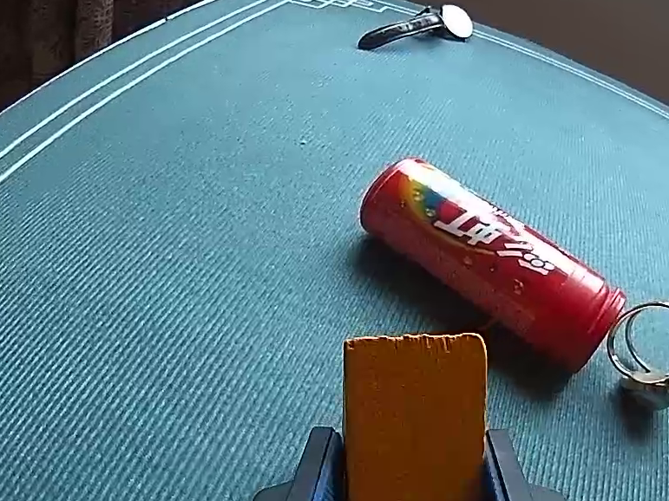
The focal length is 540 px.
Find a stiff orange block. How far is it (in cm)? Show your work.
Location: (416, 394)
Opposite edges: (346, 462), (482, 462)
Apparent span = 482 - 346 = 136 px
True span ≈ 2.8 cm
Distance from the camera = focal length · true span / apparent span = 540 · 2.8 / 136 = 11.1 cm
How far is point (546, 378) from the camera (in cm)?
16.8
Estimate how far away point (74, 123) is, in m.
0.197
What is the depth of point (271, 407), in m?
0.136
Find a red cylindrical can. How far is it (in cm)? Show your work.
Location: (508, 269)
Opposite edges: (377, 179), (604, 336)
Apparent span = √((604 - 377)² + (336 - 179)²) = 276 px
True span ≈ 8.8 cm
Distance from the camera = focal length · true span / apparent span = 540 · 8.8 / 276 = 17.2 cm
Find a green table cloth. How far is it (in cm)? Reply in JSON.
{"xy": [83, 335], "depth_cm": 13.3}
